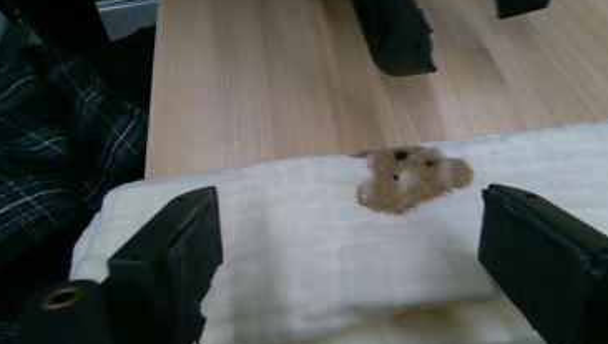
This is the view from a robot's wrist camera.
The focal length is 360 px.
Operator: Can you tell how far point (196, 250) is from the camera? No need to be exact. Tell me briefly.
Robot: Its depth is about 3 in.
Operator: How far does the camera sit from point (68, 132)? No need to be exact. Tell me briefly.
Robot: Close to 10 in.
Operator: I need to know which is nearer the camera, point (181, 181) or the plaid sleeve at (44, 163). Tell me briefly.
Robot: Point (181, 181).
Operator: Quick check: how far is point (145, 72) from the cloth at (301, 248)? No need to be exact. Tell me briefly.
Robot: The distance is about 9 in.
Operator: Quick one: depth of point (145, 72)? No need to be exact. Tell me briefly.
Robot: That's 11 in.
